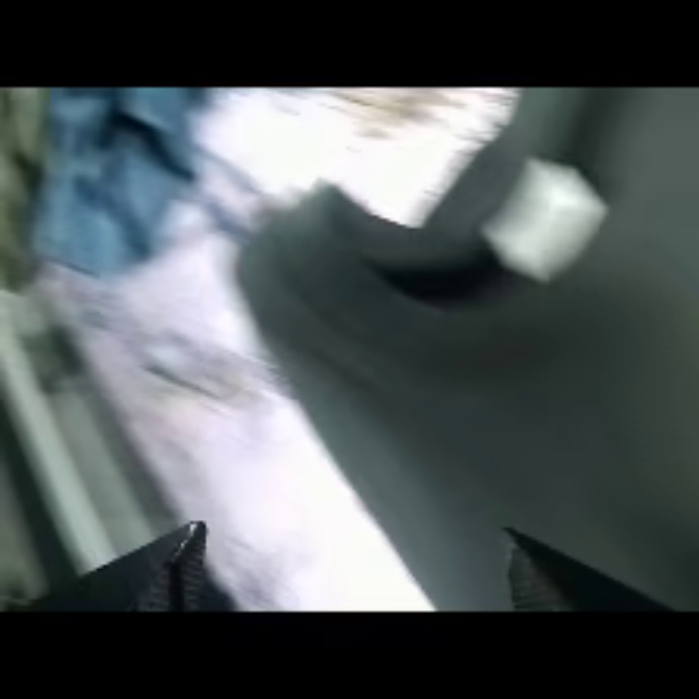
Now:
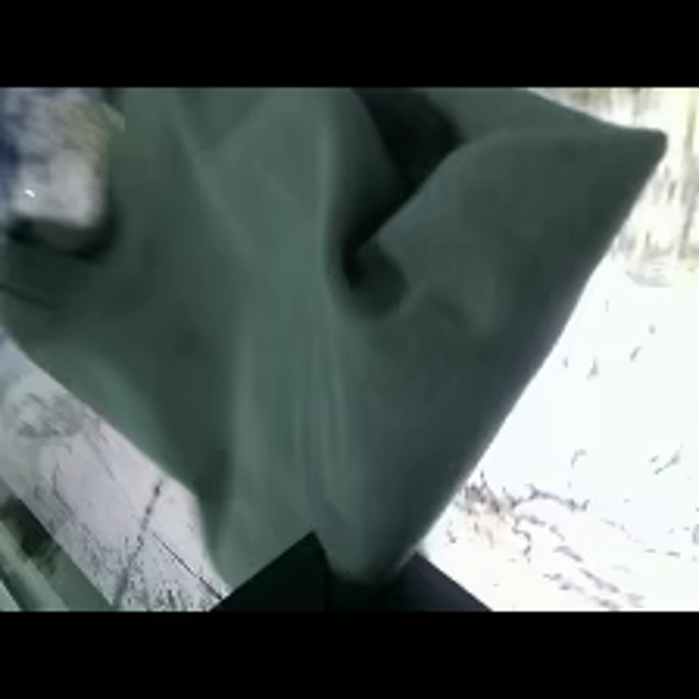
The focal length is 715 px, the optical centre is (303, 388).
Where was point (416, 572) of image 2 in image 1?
on the gripper
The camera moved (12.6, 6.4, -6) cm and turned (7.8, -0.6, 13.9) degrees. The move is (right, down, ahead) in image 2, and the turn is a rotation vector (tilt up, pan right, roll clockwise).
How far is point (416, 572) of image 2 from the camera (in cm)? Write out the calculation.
Match in image 1: it moves with the camera, so can't triangulate
Estimated depth ≈ 15.3 cm
